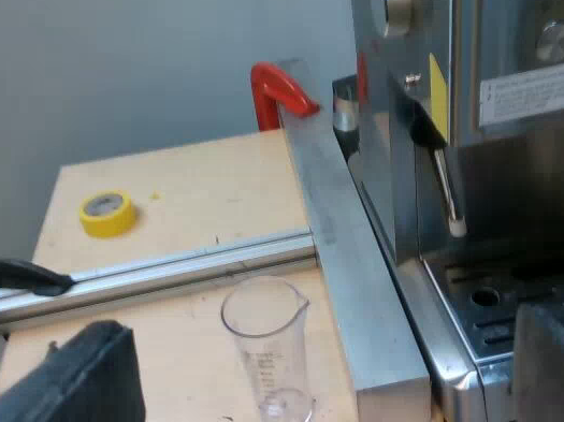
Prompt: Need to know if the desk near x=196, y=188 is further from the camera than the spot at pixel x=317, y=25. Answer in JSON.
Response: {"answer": false}

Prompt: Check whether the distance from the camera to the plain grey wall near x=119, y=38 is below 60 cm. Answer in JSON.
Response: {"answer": false}

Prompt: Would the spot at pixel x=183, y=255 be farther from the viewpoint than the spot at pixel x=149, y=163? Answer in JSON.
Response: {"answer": false}

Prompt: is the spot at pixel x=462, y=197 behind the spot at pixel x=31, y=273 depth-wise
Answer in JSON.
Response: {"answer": false}

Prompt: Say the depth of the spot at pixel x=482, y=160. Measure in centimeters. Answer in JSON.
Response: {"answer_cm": 47.4}

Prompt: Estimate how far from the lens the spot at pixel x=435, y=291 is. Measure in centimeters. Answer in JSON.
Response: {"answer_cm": 48.7}

